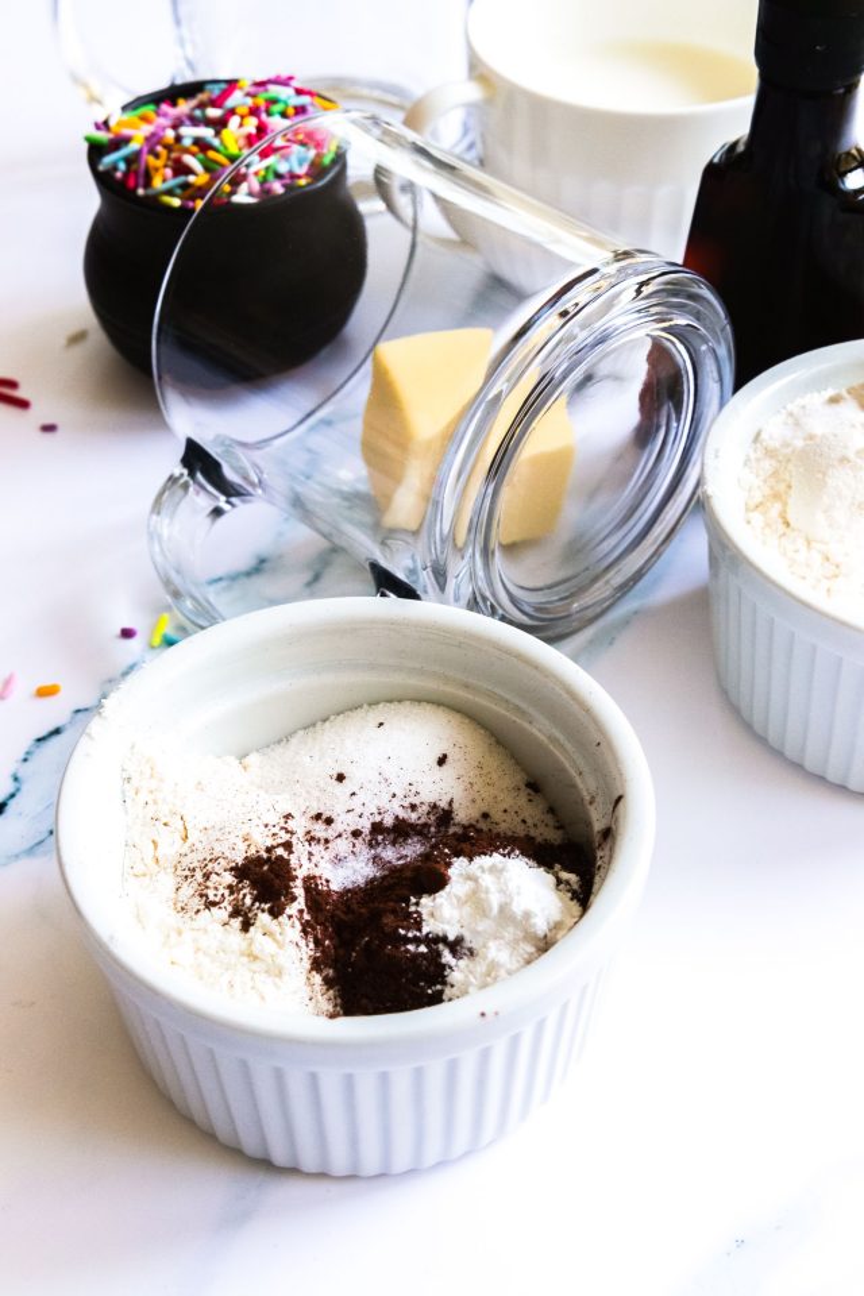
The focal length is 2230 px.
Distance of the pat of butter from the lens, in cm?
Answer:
I'd estimate 37.8 cm.
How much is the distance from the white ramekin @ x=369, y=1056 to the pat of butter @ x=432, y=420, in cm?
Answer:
Straight line: 12.2 cm.
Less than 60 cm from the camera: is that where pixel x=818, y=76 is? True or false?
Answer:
true
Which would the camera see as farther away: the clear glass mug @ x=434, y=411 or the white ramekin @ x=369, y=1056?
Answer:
The clear glass mug is further.
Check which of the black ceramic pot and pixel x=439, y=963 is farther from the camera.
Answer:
The black ceramic pot, I'd say.
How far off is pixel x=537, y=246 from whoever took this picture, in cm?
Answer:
Pixel x=537, y=246 sits about 39.2 cm away.
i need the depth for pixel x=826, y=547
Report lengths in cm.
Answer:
I'd say 36.9 cm.
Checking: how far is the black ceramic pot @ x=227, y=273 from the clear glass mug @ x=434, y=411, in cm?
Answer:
Estimated: 6.0 cm.
